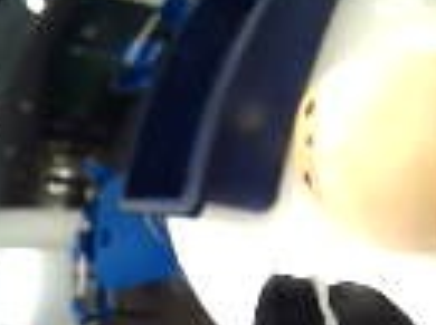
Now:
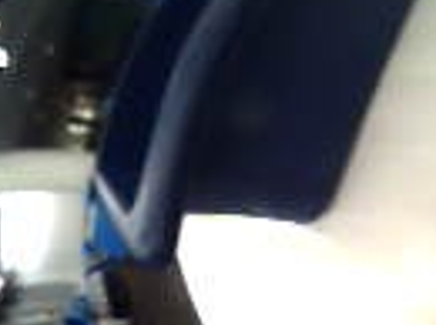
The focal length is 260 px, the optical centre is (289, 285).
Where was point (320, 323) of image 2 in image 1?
[269, 265]
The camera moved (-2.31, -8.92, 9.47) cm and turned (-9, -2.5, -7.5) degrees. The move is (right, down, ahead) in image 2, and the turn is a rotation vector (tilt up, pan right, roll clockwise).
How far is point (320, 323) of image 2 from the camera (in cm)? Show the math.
Same point in image 1: (269, 265)
Lens distortion: small
Without the rotation = (269, 265) rotated by (9, 2.5, 7.5) degrees = (286, 221)
Disparity in y = 221 - 323 = -102 px
Pixels from centre = 221 - 285 = -64 px
Depth = (focal length · move down - pixels from centre · move ahead) / disparity = (260 · (-8.92) - (-64) · 9.47) / (-102) = (-2319.2 - (-606.08)) / (-102) = -1713.12 / (-102) = 16.8 cm
